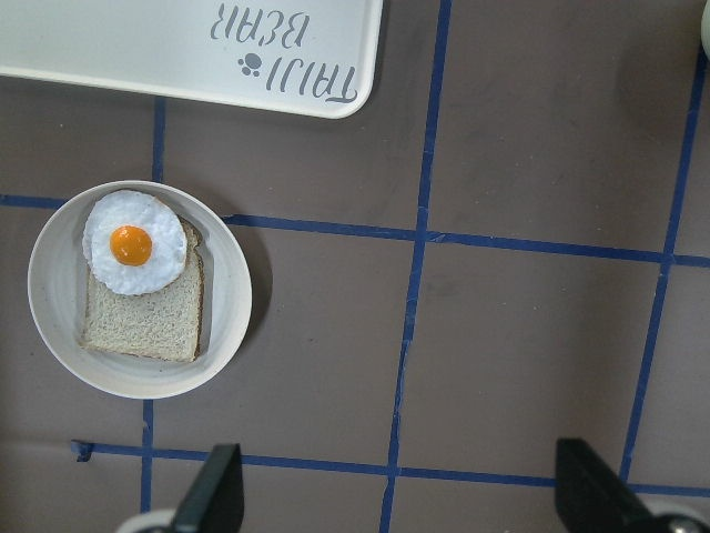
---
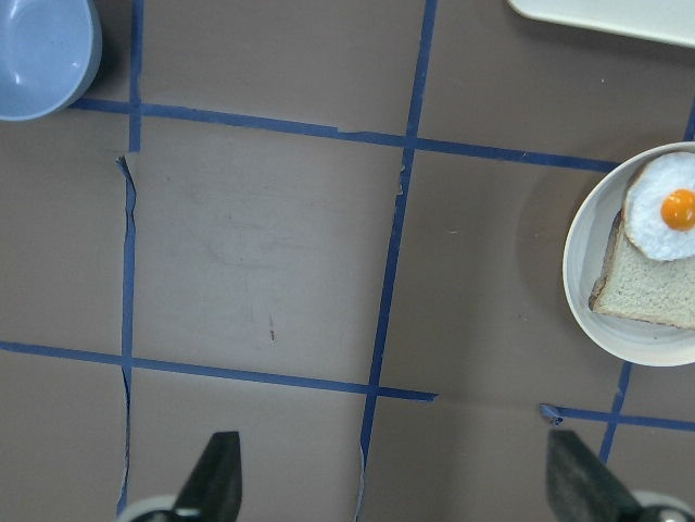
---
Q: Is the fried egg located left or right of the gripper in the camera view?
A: right
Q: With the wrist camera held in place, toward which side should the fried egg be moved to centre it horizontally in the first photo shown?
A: right
